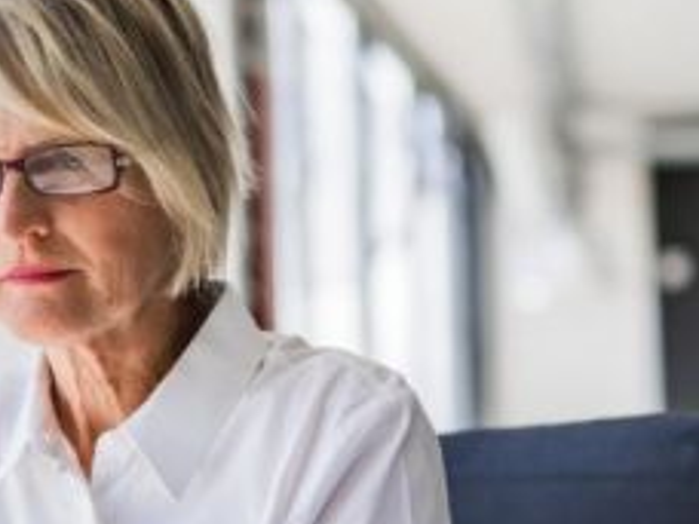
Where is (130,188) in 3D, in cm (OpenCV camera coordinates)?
(-10, -3, 116)

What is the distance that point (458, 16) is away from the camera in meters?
9.48

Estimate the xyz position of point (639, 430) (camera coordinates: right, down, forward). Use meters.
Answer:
(0.18, 0.10, 1.49)

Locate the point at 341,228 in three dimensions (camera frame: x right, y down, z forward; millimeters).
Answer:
(-27, -118, 8533)

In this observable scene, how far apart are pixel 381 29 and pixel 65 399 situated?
27.0 feet

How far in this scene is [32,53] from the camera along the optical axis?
113cm

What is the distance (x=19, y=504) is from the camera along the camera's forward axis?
1235mm

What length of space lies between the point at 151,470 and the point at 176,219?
0.42 ft

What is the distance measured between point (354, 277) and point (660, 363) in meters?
4.73

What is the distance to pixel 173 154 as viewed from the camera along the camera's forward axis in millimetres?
1162

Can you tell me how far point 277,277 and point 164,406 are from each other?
510cm

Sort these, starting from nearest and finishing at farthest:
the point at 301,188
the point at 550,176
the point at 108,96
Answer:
the point at 108,96, the point at 301,188, the point at 550,176

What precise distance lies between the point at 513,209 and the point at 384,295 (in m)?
2.77

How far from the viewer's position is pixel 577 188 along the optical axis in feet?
42.6

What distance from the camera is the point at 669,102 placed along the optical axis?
12.1m

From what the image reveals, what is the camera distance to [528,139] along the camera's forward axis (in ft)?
37.1

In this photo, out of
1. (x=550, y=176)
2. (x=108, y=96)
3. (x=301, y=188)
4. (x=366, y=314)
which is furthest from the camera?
(x=550, y=176)

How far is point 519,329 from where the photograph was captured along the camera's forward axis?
42.2ft

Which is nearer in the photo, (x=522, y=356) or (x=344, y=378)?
(x=344, y=378)

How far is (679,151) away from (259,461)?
11412 mm

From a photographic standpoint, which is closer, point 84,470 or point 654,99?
point 84,470

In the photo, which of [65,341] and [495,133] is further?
[495,133]

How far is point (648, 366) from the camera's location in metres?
12.9
